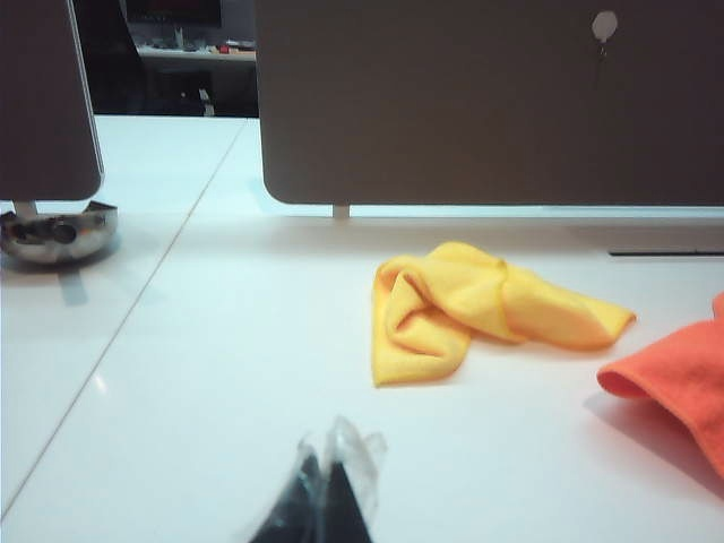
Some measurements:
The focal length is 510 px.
<question>Find the distance between the spot at pixel [217, 20] and the camera. Measure in cm.</question>
<answer>358.0 centimeters.</answer>
<question>Determine the distance from the spot at pixel [490, 171] to the spot at pixel [43, 109]. Measure in cm.</question>
<answer>54.2 centimeters.</answer>
<question>Out of the spot at pixel [233, 26] and the spot at pixel [490, 171], which one is the farther away?</question>
<answer>The spot at pixel [233, 26].</answer>
